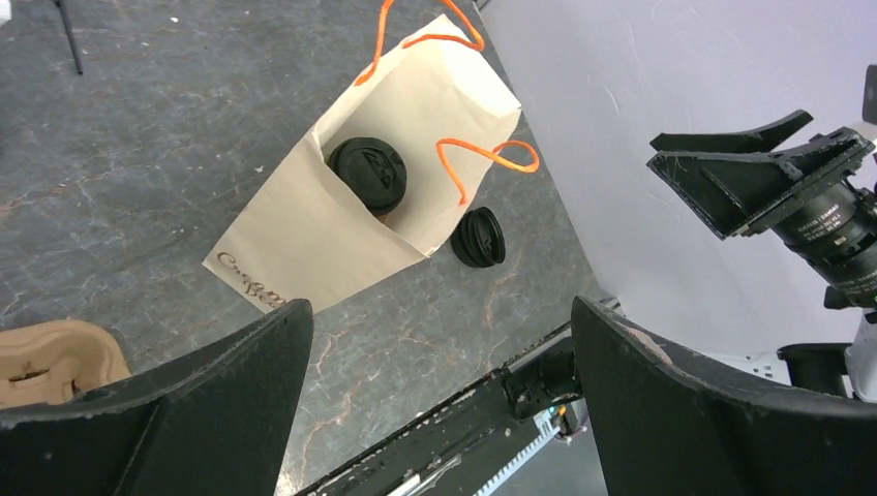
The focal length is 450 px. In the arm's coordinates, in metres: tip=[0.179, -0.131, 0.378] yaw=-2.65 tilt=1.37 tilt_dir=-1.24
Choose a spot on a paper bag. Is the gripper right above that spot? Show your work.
Paper bag: at (305, 247)
Spot straight below the gripper: (204, 402)
Gap right in the picture ~ 0.019 m
Gap up in the picture ~ 0.104 m
Picture right, in the arm's axes = (cos(yaw), sin(yaw)) = (cos(-2.65), sin(-2.65)) = (-0.882, -0.472)
Picture up, in the arm's axes = (-sin(yaw), cos(yaw)) = (0.472, -0.882)
Move = gap right * picture right + gap up * picture up = 0.019 * (-0.882, -0.472) + 0.104 * (0.472, -0.882) = (0.032, -0.101) m
New position = tip + move = (0.179, -0.131) + (0.032, -0.101) = (0.211, -0.232) m
Distance to move = sqrt(0.032**2 + (-0.101)**2) = 0.106 m
Lined up (within 0.02 m)? 0.106 >= 0.02, so no
